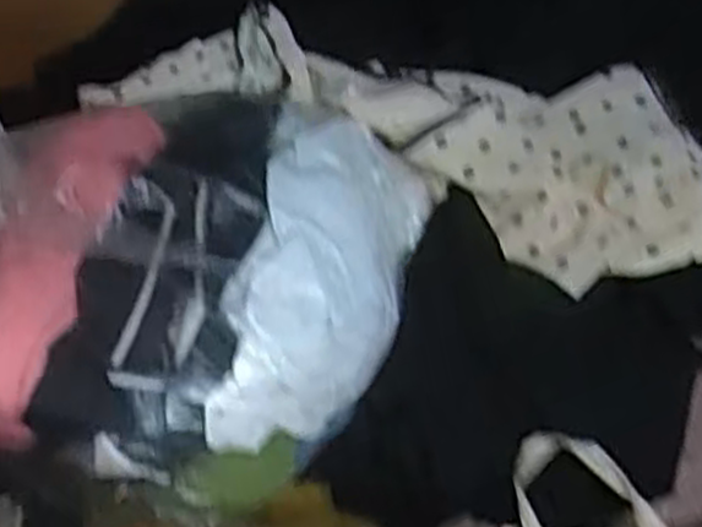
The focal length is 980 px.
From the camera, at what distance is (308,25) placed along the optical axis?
2.202ft

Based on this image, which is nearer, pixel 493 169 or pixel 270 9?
pixel 493 169

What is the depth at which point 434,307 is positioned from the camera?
638 mm

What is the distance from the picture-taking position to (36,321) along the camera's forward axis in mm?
535

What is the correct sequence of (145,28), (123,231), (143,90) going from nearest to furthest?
(123,231)
(143,90)
(145,28)

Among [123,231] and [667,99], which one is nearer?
[123,231]

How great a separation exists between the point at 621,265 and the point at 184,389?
0.257 meters

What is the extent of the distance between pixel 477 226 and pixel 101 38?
1.580 ft

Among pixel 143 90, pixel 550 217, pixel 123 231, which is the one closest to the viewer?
pixel 123 231

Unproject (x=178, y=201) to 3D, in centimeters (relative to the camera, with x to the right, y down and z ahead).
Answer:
(-9.6, -3.5, 54.4)

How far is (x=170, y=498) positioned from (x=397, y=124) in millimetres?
273

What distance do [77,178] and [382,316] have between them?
189mm

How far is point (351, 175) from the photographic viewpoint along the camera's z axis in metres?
0.579

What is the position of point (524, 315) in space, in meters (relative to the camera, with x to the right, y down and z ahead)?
(0.111, 0.033, 0.635)

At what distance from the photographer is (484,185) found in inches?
23.76

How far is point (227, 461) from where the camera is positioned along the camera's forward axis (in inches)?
21.10

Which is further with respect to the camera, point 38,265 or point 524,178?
point 524,178

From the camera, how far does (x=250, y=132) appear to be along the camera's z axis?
0.563 metres

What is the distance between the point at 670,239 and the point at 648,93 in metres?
0.106

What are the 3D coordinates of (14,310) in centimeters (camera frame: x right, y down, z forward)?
(-18.6, 2.6, 53.4)

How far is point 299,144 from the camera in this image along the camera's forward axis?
580 millimetres

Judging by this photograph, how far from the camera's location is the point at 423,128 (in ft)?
2.025

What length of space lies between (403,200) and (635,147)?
0.141m
